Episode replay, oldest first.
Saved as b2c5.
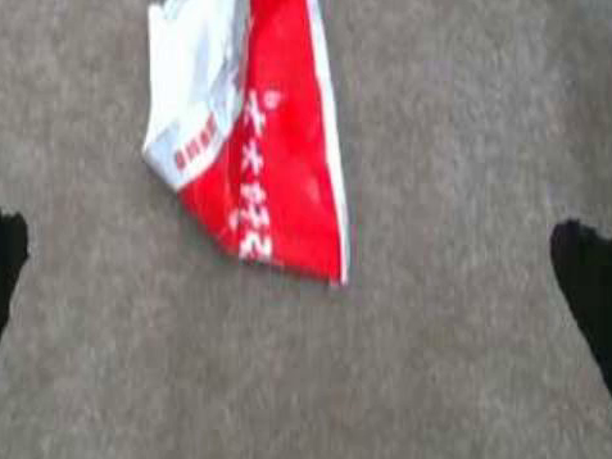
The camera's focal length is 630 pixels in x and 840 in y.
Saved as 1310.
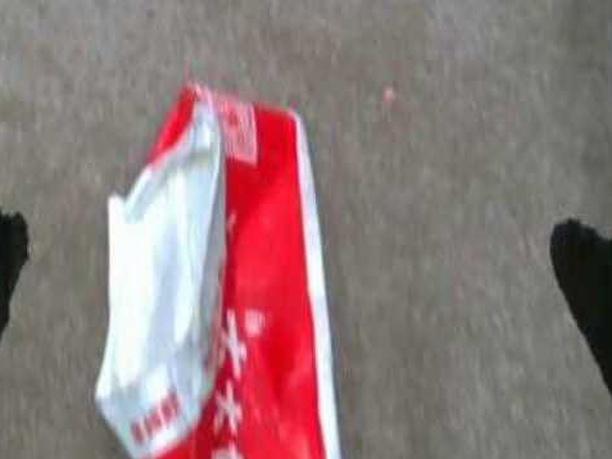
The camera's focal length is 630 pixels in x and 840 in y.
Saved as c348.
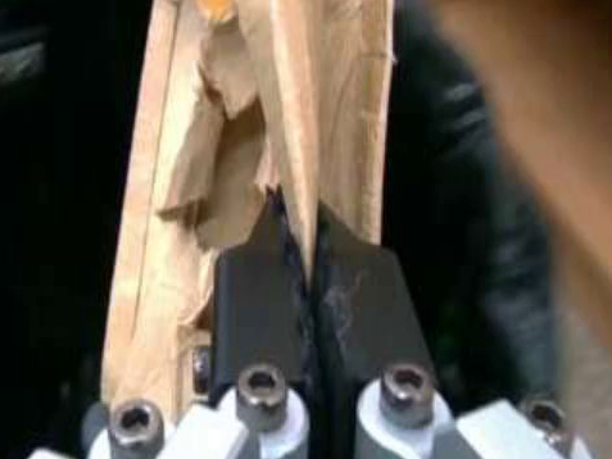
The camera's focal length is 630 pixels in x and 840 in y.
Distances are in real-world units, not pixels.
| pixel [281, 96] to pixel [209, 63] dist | 0.040 m. |
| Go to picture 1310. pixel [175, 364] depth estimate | 0.218 m. |
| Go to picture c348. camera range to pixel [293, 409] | 0.096 m. |
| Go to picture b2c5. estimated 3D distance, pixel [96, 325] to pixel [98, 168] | 0.064 m. |
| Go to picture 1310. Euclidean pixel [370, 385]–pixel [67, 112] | 0.178 m. |
